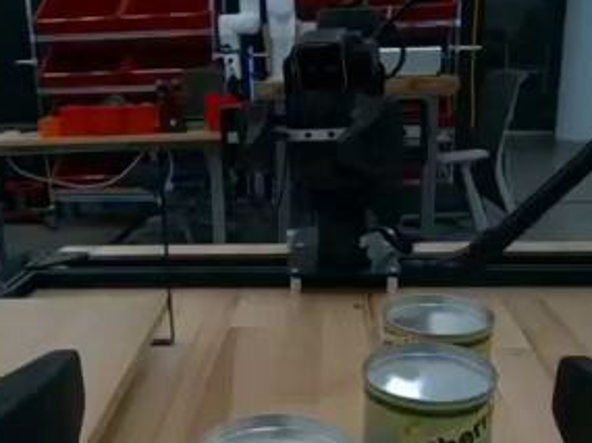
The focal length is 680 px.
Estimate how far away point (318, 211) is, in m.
0.761
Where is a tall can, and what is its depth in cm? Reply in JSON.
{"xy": [424, 319], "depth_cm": 38.0}
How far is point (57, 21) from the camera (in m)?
3.935
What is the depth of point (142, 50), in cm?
394.1
